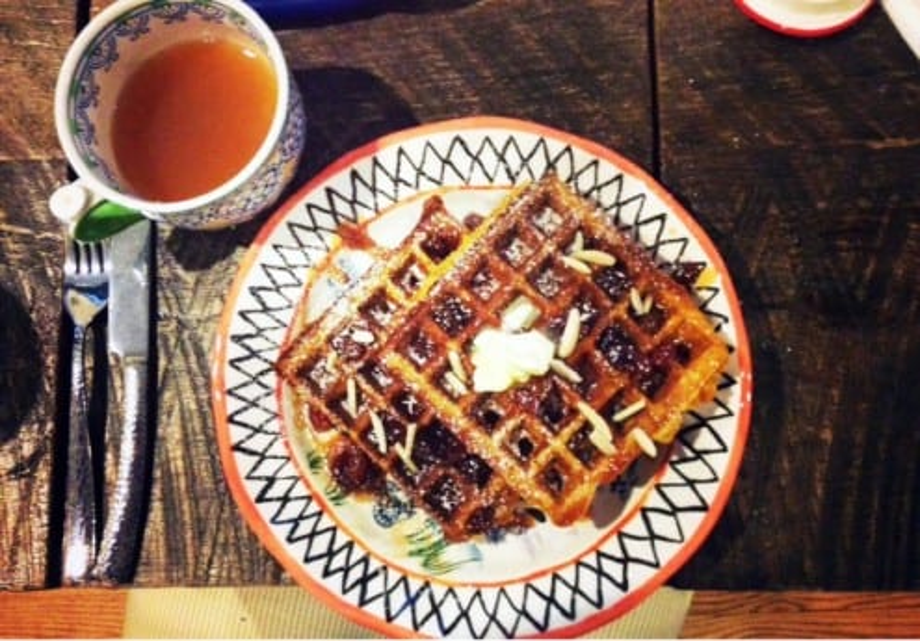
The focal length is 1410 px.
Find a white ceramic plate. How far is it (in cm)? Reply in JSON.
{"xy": [402, 537], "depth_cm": 71.4}
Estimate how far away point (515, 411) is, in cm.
68.5
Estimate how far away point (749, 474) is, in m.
0.716
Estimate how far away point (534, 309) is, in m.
0.697
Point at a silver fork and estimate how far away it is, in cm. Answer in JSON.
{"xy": [77, 431], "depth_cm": 73.2}
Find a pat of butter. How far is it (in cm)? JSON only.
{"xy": [508, 359], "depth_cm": 68.0}
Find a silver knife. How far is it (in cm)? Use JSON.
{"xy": [134, 402], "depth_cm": 73.0}
